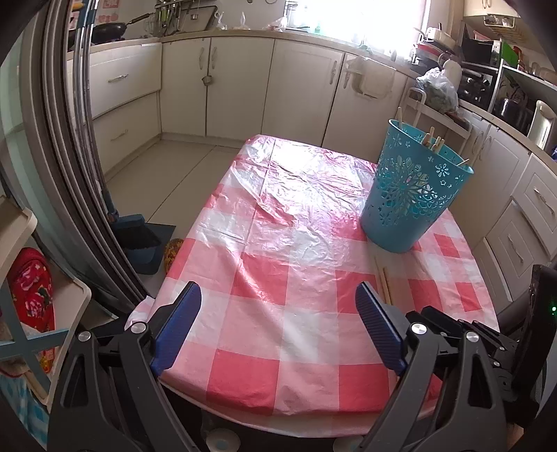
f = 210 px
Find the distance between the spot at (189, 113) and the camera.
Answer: ~117.2 centimeters.
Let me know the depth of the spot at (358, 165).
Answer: ~46.2 centimeters.
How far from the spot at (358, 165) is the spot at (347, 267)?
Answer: ~30.5 centimeters.
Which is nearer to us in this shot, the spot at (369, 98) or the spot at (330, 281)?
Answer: The spot at (330, 281).
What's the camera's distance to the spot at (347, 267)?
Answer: ~25.0 centimeters.
